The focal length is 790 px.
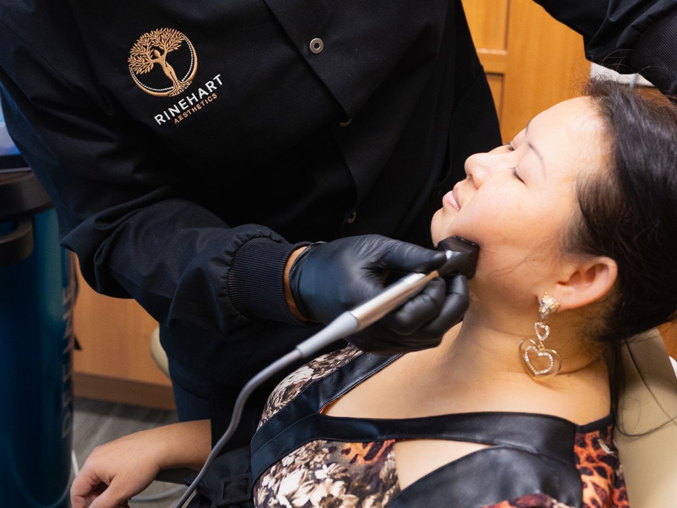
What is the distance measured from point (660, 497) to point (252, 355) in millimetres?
589

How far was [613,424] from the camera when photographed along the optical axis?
95 cm

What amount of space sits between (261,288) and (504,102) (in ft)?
4.11

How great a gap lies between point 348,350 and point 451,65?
0.47 meters

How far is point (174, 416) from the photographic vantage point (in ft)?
7.93

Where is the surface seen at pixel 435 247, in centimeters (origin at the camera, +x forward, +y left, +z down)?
(95, -12, -1)

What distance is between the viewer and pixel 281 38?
104 cm

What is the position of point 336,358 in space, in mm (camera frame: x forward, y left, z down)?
(1135, 3, 149)

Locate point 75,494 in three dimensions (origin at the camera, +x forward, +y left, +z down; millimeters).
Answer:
(1159, 388, 355)

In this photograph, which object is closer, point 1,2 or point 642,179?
point 642,179

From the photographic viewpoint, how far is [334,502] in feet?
2.93

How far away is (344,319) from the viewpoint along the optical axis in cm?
70

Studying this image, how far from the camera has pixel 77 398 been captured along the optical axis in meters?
2.48

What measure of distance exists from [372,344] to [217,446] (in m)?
0.20

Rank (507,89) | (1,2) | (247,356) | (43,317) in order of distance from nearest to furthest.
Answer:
(1,2)
(247,356)
(43,317)
(507,89)

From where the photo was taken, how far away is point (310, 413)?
102 cm

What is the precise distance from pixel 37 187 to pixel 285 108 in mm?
637

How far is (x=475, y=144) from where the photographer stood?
1.29 m

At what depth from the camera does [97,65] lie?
100cm

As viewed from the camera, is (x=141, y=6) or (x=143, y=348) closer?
(x=141, y=6)

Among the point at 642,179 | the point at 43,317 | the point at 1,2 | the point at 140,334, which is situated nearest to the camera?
the point at 642,179

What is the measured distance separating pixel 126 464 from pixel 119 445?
0.04m

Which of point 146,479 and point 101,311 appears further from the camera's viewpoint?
point 101,311
